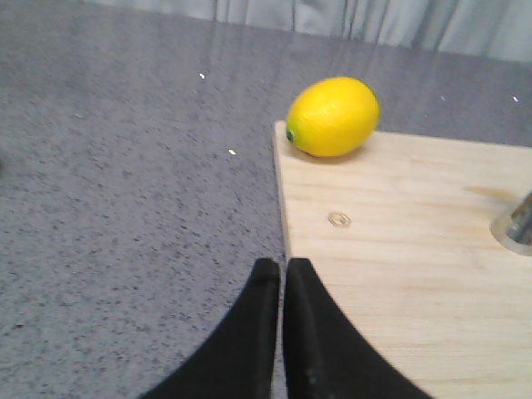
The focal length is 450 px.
Along the gripper's pointing direction, the jigger lies ahead of the fingertips by 20.1 centimeters.
Measured left/right from the fingertips, the jigger sits 17.9 centimeters to the right.
